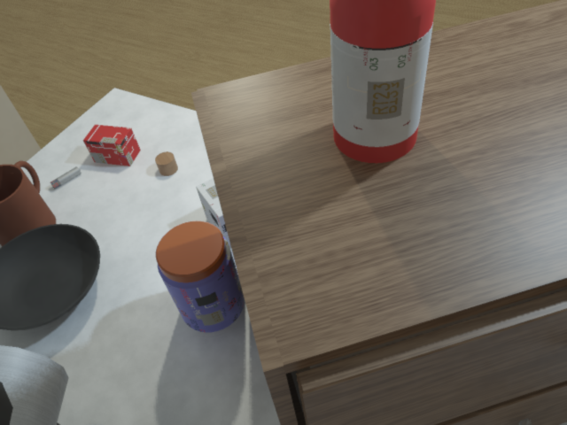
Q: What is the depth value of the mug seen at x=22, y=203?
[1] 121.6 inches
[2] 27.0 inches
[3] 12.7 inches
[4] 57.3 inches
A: 2
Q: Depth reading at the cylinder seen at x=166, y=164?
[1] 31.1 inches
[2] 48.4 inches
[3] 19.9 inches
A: 1
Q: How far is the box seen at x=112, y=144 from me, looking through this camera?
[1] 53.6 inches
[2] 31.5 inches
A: 2
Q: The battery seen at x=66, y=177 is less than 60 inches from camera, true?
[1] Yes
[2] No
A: 1
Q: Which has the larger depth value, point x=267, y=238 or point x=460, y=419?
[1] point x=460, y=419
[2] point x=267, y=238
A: 1
